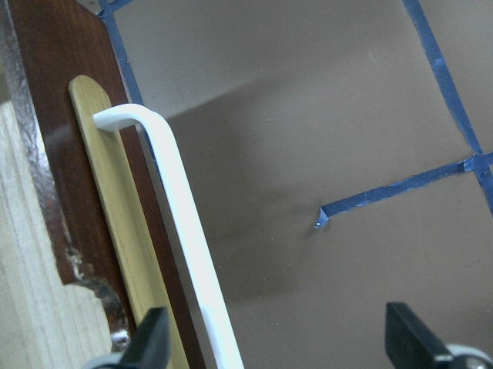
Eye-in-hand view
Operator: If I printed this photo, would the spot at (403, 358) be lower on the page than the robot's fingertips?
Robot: yes
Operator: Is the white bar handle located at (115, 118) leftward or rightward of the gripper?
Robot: left
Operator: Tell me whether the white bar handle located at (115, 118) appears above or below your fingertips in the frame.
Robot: above
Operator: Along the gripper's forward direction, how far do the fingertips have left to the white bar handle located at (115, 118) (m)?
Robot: 0.011
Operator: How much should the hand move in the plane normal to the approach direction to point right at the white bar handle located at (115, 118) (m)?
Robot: left 0.072, then up 0.088
